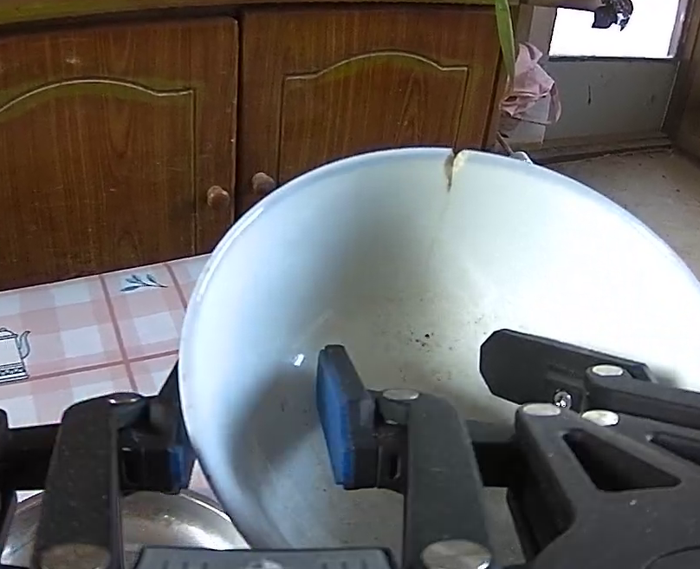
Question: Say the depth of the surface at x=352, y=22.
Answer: 70.8 cm

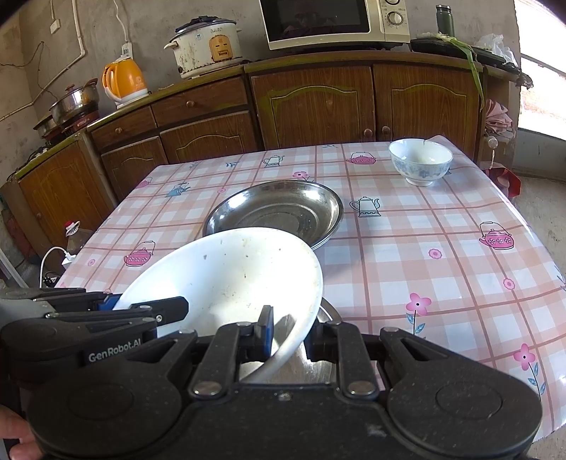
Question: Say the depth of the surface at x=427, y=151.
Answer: 45.9 cm

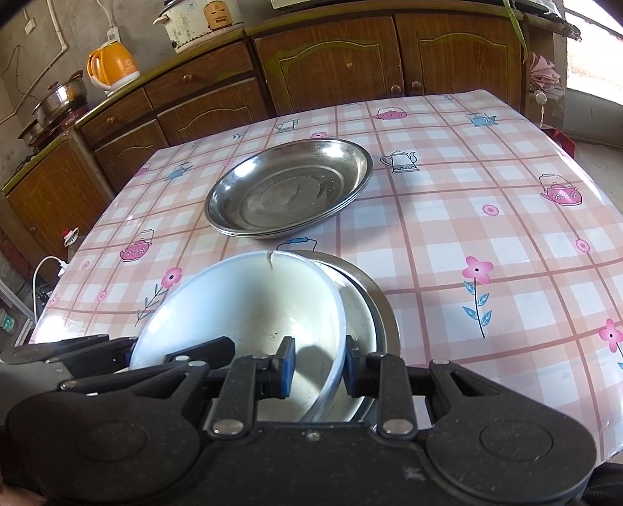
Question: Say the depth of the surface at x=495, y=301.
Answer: 18.6 cm

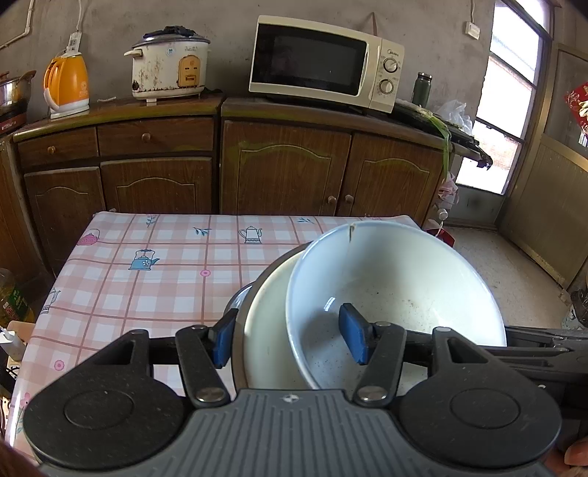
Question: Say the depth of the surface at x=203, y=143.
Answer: 64.6 cm

